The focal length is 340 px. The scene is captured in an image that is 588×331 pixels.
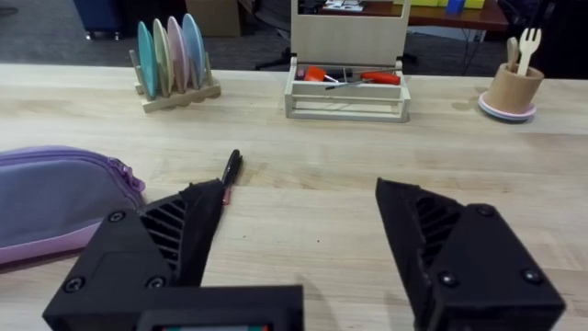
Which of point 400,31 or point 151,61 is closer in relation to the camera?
point 151,61

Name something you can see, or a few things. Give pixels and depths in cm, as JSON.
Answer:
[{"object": "bag", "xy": [55, 199], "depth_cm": 30.7}]

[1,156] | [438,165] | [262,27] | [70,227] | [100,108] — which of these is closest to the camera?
[1,156]

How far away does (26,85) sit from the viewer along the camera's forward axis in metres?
0.60

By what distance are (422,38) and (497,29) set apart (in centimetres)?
208.0

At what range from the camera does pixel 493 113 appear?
0.51 m

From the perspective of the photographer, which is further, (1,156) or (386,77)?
(386,77)

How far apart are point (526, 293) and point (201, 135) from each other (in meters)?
0.44

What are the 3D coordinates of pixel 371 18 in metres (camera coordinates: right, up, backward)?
(0.114, 0.220, -0.521)

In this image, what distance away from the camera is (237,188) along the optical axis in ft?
1.33

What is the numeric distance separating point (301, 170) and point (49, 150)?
0.861 ft

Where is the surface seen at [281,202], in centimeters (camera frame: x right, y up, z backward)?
(-1.9, -4.9, -38.6)

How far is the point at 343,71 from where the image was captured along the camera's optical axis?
1.830ft

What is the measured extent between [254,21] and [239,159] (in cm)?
347.9

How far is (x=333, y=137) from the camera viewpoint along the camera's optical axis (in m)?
0.48

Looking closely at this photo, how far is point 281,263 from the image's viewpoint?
326 mm

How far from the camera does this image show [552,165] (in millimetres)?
435

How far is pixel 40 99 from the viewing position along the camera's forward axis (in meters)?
0.56
